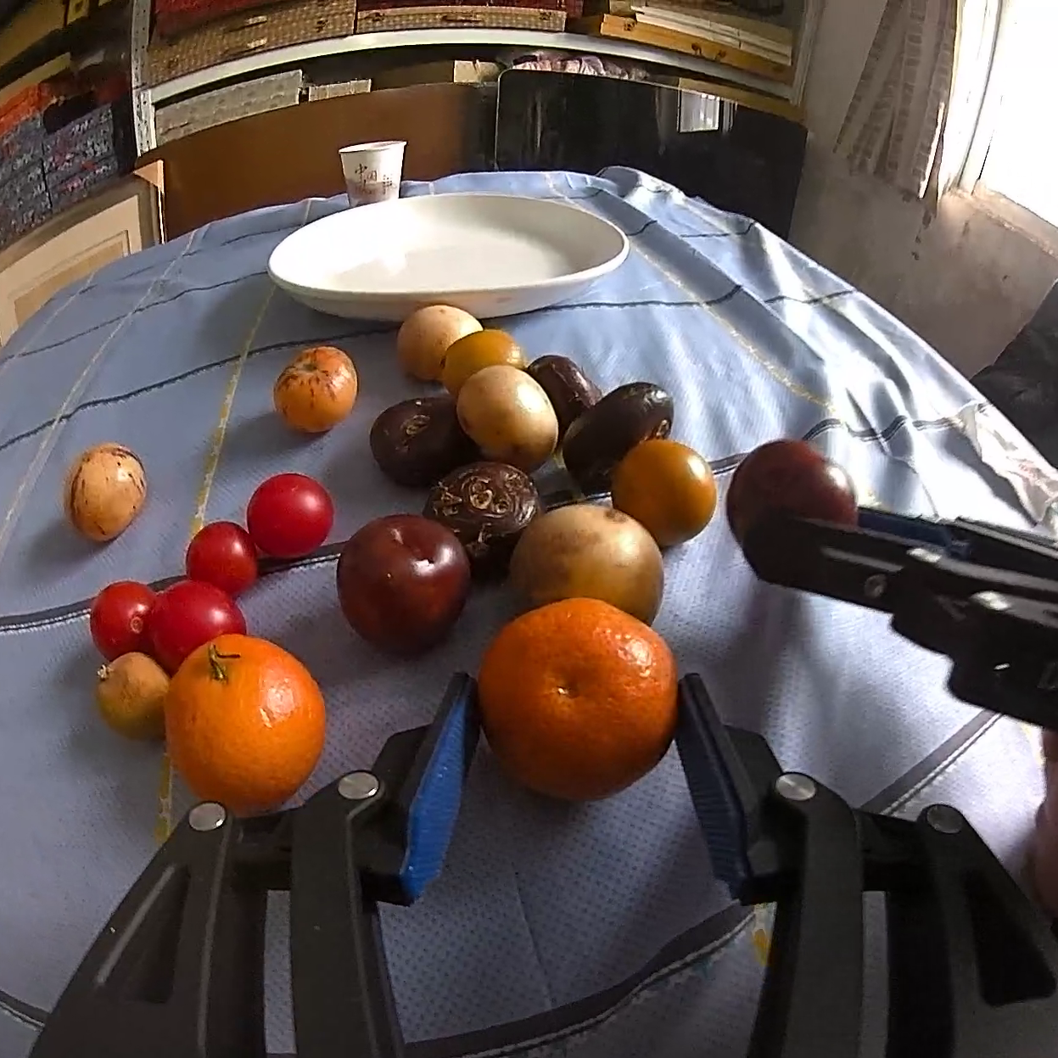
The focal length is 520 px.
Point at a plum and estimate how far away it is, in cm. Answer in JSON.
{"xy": [403, 581], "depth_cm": 13.7}
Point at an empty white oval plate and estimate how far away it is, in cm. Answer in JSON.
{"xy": [447, 251], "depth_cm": 36.2}
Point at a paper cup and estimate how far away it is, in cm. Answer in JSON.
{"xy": [372, 174], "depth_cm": 40.3}
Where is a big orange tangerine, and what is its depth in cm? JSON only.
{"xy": [578, 696], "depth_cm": 10.5}
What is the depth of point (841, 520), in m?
0.132
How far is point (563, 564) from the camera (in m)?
0.141
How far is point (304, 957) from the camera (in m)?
0.042
